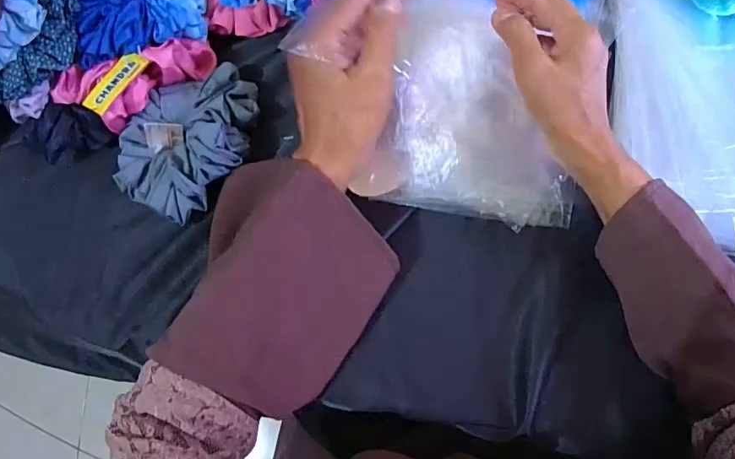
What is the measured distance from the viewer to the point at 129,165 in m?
0.392

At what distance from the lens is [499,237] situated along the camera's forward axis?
371mm

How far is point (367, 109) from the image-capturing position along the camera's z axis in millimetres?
318

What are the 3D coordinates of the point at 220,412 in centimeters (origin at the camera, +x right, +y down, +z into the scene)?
(-9.6, 11.9, 31.3)

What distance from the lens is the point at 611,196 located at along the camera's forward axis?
0.309 m

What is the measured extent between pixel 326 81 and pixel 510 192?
157 mm

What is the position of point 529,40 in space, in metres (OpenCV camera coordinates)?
(0.106, -0.123, 0.312)

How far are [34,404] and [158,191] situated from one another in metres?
1.115

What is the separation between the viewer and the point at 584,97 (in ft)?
0.983

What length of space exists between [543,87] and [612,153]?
0.202 feet

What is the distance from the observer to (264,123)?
410 millimetres

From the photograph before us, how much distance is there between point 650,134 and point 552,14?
12.8 cm

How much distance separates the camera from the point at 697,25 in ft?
1.264

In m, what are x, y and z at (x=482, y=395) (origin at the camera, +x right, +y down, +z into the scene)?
(0.077, 0.114, 0.337)

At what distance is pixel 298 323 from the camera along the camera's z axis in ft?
1.079

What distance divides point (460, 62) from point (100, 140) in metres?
0.314

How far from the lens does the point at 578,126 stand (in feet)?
0.995

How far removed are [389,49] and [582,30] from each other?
130 millimetres
